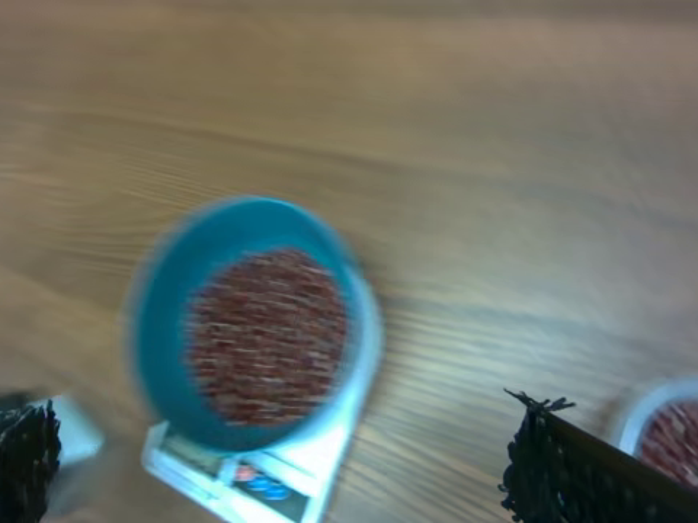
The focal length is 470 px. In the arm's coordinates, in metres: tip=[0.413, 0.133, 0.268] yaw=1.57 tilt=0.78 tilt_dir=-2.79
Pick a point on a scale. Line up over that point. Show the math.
Scale: pixel (266, 485)
Spot straight below the gripper: (416, 411)
Error right in the image ≈ -0.111 m
Error up in the image ≈ -0.054 m
Image right, in the arm's axes = (cos(yaw), sin(yaw)) = (cos(1.57), sin(1.57)) = (0.001, 1.000)
Image up, in the arm's axes = (-sin(yaw), cos(yaw)) = (-1.000, 0.001)
Move = error right × image right + error up × image up = -0.111 × (0.001, 1.000) + (-0.054) × (-1.000, 0.001) = (0.054, -0.111) m
New position = tip + move = (0.413, 0.133) + (0.054, -0.111) = (0.467, 0.022) m
Distance to move = √(0.054² + (-0.111)²) = 0.123 m
Lined up before moving (within 0.02 m)? 0.123 ≥ 0.02, so no
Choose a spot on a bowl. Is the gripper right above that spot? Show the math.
Bowl: pixel (243, 225)
Spot straight below the gripper: (416, 411)
Error right in the image ≈ -0.110 m
Error up in the image ≈ 0.133 m
Image right, in the arm's axes = (cos(yaw), sin(yaw)) = (cos(1.57), sin(1.57)) = (0.001, 1.000)
Image up, in the arm's axes = (-sin(yaw), cos(yaw)) = (-1.000, 0.001)
Move = error right × image right + error up × image up = -0.110 × (0.001, 1.000) + 0.133 × (-1.000, 0.001) = (-0.133, -0.110) m
New position = tip + move = (0.413, 0.133) + (-0.133, -0.110) = (0.280, 0.023) m
Distance to move = √((-0.133)² + (-0.110)²) = 0.173 m
Lined up (within 0.02 m)? 0.173 ≥ 0.02, so no
